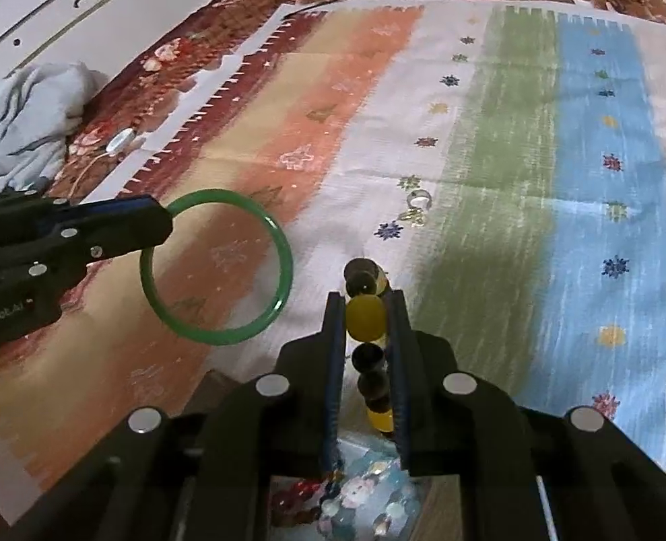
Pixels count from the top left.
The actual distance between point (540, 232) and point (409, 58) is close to 32.3 centimetres.
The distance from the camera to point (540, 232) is 30.5 centimetres.
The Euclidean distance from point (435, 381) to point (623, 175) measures 34.4 centimetres.
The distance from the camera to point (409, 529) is 21.2 centimetres.
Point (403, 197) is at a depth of 36.5 centimetres.
